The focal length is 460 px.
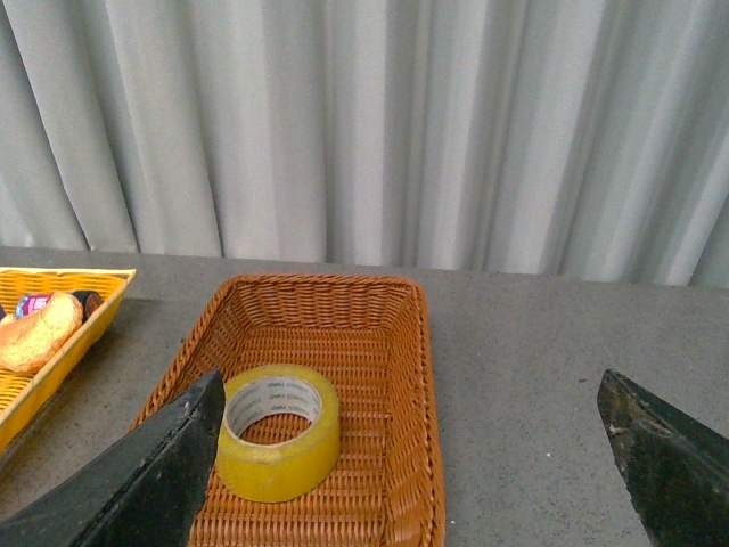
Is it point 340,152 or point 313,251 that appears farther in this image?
point 313,251

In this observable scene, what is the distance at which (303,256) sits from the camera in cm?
73.9

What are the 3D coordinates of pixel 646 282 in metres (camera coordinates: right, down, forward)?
(0.445, 0.005, 0.713)

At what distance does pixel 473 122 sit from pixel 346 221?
0.24 m

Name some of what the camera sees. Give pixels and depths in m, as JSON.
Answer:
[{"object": "basket", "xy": [318, 283], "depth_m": 0.555}, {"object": "tape", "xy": [272, 471], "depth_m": 0.338}]

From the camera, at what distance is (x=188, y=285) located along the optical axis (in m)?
0.68

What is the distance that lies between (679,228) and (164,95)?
750 millimetres

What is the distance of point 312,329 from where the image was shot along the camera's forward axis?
55.9cm

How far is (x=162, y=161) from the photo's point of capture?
64.9 centimetres

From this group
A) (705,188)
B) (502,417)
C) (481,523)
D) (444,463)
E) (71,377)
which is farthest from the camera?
(705,188)

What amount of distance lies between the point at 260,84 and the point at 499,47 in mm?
312

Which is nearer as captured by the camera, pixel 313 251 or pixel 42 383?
pixel 42 383

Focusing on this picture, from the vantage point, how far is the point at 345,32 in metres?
0.57

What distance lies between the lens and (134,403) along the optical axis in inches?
18.57

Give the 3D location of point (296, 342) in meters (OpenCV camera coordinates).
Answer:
(-0.081, 0.075, 0.536)

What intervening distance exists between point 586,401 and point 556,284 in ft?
0.85

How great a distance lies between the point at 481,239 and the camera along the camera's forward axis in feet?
2.39

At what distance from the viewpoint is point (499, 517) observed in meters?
0.36
